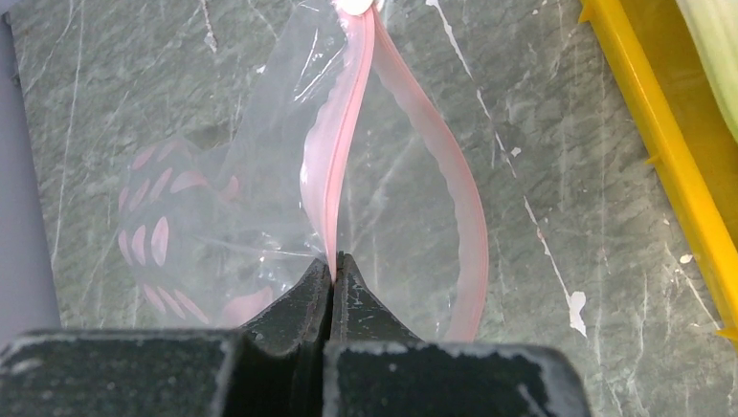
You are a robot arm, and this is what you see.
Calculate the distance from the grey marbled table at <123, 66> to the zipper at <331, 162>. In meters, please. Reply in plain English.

I'd say 0.453 m.

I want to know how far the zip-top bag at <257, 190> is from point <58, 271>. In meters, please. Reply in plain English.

Approximately 0.273 m.

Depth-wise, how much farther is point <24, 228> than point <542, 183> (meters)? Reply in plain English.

Around 0.137 m deeper.

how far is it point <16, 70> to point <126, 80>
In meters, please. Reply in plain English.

Straight line: 0.212 m.

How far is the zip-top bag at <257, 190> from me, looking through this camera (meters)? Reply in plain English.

It's about 0.396 m away.

